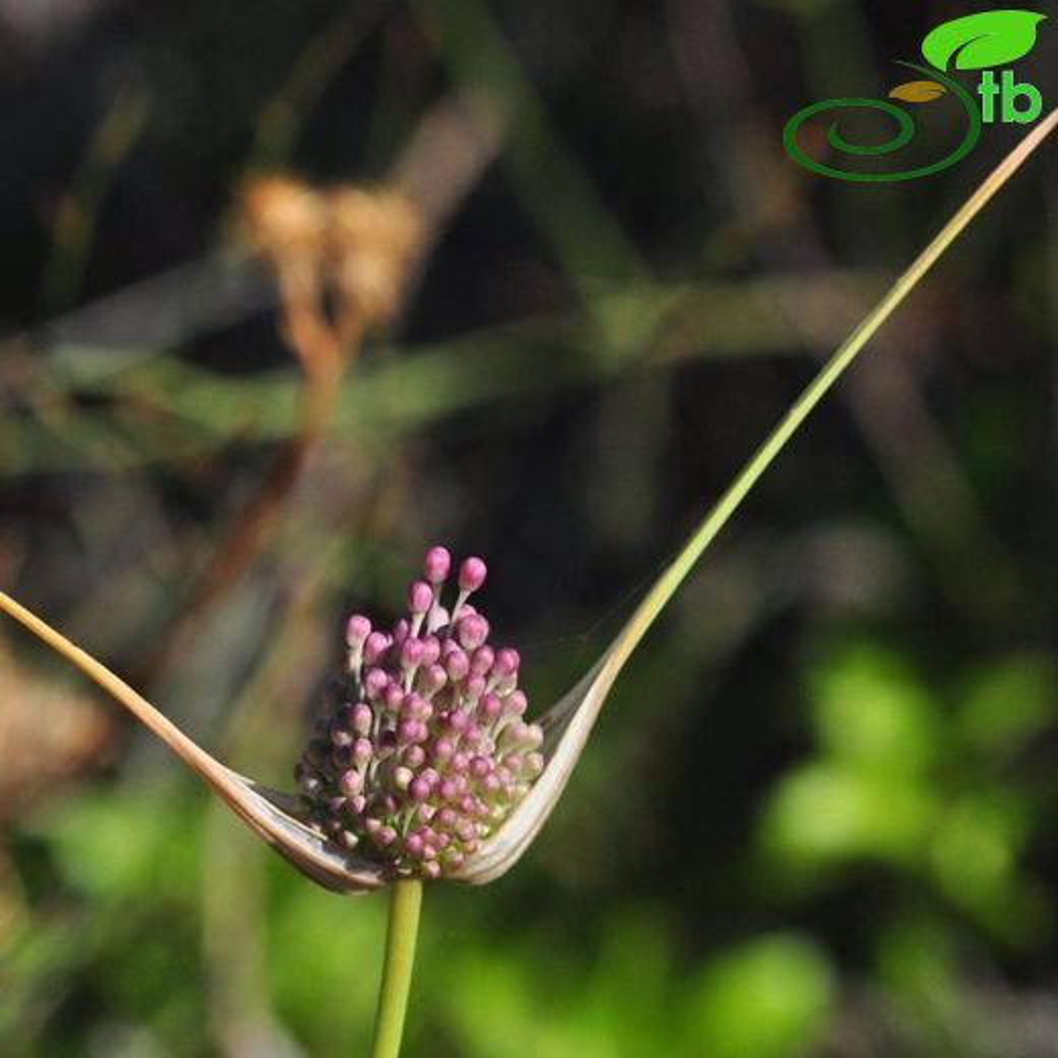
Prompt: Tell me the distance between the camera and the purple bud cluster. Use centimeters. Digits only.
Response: 25.7

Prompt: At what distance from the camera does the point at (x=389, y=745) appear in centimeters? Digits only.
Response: 25.7

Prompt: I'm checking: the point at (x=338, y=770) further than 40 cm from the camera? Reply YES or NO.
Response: NO

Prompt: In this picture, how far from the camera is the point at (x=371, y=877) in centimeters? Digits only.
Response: 25.1

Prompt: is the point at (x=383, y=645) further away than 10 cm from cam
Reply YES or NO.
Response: YES

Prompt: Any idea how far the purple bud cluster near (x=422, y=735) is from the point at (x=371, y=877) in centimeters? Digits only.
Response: 1.3

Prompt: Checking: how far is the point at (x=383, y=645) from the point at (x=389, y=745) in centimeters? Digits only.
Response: 0.9

